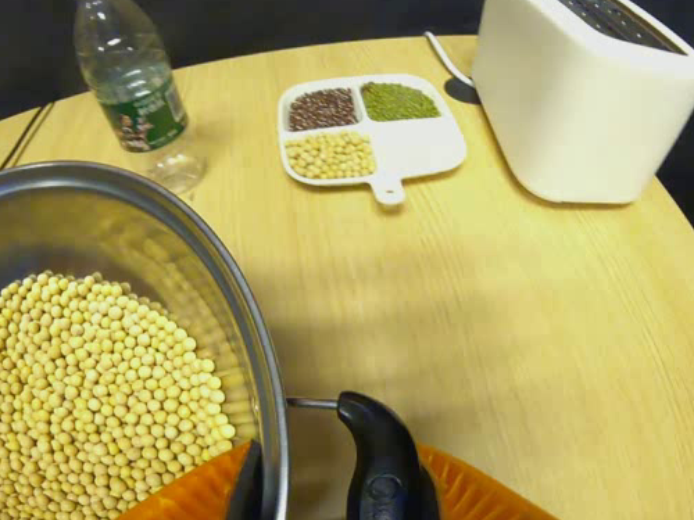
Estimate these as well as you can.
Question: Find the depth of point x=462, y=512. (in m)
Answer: around 0.092 m

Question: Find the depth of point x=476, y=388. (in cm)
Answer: around 23.5 cm

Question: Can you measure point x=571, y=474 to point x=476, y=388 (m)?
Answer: around 0.083 m

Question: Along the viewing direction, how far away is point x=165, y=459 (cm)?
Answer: around 16.9 cm

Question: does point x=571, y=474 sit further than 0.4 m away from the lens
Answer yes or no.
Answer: no

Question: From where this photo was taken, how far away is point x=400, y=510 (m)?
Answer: around 0.101 m

